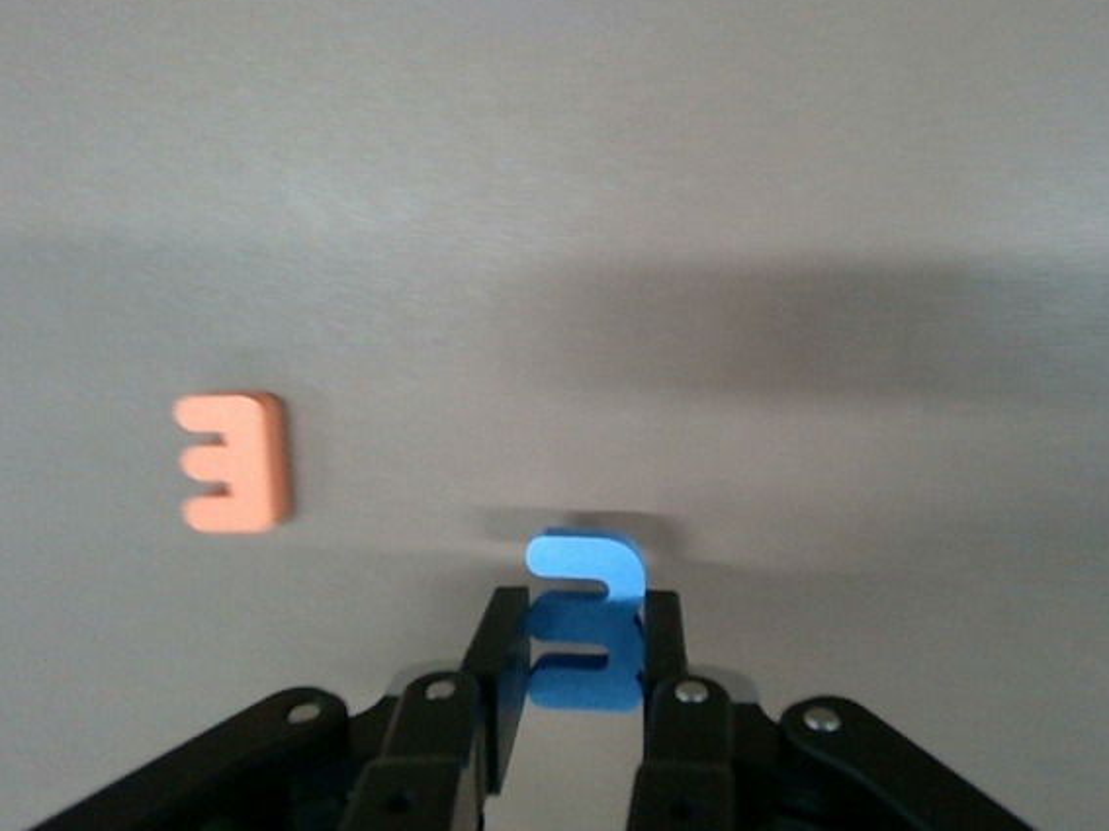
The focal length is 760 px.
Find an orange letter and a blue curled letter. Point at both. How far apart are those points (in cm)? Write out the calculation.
Orange letter: at (249, 458), depth: about 16.9 cm
Blue curled letter: at (568, 683), depth: about 15.3 cm
Difference in the image plane: about 8.5 cm
Depth difference = 16.9 - 15.3 = 1.6 cm
Distance = sqrt(difference in the image plane^2 + depth difference^2) = sqrt(8.5^2 + 1.6^2) = 8.6 cm
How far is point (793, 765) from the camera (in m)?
0.106
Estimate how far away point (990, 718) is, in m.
0.175
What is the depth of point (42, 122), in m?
0.167
